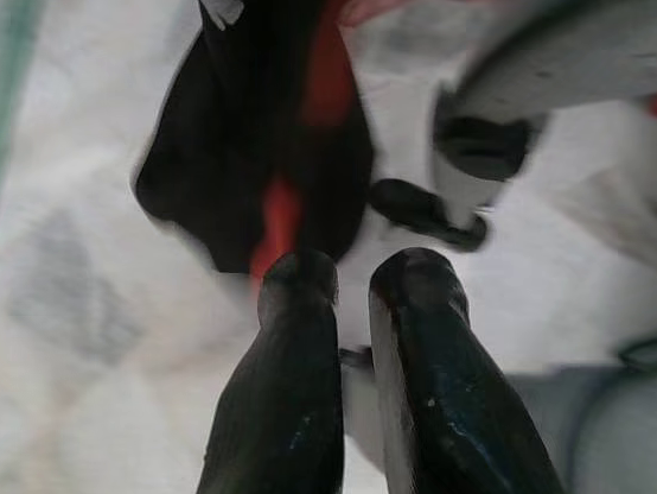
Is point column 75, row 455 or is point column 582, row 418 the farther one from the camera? Point column 75, row 455.
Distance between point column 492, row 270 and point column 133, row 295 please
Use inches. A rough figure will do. 22 inches.
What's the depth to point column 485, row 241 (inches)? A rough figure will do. 31 inches.
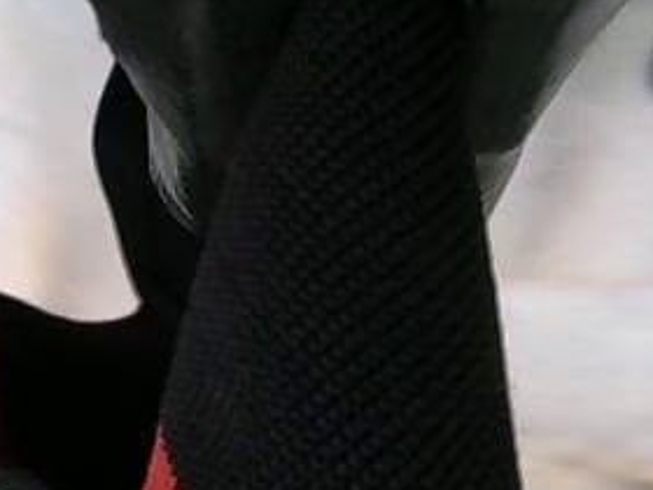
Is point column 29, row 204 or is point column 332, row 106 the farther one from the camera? Point column 29, row 204.
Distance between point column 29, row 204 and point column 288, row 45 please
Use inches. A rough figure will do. 33 inches.
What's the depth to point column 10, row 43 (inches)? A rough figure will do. 31 inches.
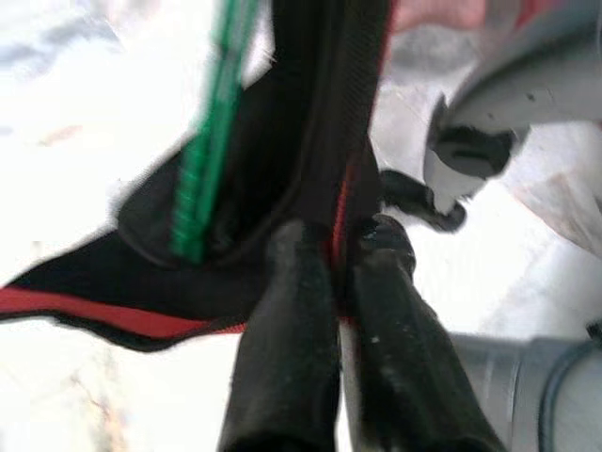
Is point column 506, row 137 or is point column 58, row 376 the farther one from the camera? Point column 58, row 376.
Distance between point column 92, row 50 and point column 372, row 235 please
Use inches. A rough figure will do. 37 inches.
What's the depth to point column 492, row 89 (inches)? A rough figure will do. 13 inches.
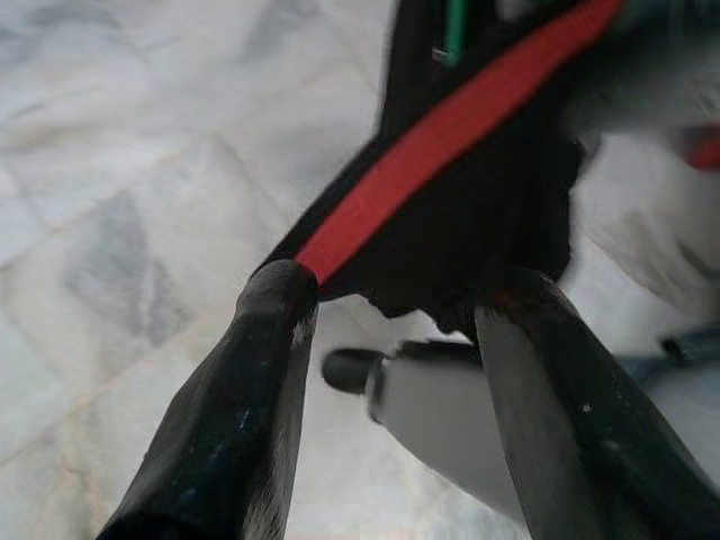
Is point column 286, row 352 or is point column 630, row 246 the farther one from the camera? Point column 630, row 246.
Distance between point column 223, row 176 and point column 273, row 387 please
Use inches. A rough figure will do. 30 inches.
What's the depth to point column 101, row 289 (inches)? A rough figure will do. 28 inches.
